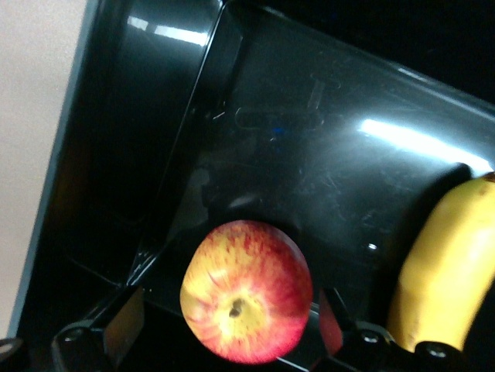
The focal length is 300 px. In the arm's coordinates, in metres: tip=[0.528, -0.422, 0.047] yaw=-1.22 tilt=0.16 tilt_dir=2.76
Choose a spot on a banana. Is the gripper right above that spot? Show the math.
Banana: pixel (445, 271)
Where the gripper would land: (231, 302)
Gap right in the picture: about 0.116 m
Gap up in the picture: about 0.015 m
Picture right, in the arm's axes = (cos(yaw), sin(yaw)) = (cos(-1.22), sin(-1.22)) = (0.344, -0.939)
Picture up, in the arm's axes = (-sin(yaw), cos(yaw)) = (0.939, 0.344)
Move = gap right * picture right + gap up * picture up = 0.116 * (0.344, -0.939) + 0.015 * (0.939, 0.344) = (0.054, -0.104) m
Goal = tip + move = (0.528, -0.422) + (0.054, -0.104) = (0.582, -0.526) m
Distance to move = sqrt(0.054^2 + (-0.104)^2) = 0.117 m
Lined up (within 0.02 m)? 0.117 >= 0.02, so no
